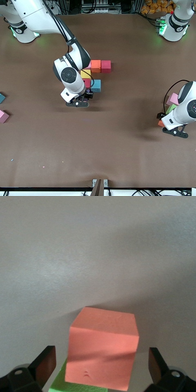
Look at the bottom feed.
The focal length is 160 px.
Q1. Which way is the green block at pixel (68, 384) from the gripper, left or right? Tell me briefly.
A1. To reach the green block at pixel (68, 384), the hand has to go left.

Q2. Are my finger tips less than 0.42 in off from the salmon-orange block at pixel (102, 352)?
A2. No

